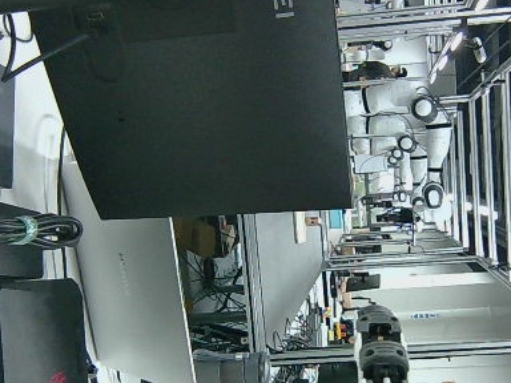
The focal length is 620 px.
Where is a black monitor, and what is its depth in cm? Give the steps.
Location: (202, 60)
Edge pixels: (53, 88), (340, 72)
Span in the image = sqrt((340 - 53)^2 + (88 - 72)^2) = 287 px
True span ≈ 32.4 cm
Distance from the camera = focal length * true span / span in the image = 620 * 32.4 / 287 = 70.0 cm
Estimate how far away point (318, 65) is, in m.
0.63
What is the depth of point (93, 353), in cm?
89.7
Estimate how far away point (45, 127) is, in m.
0.84
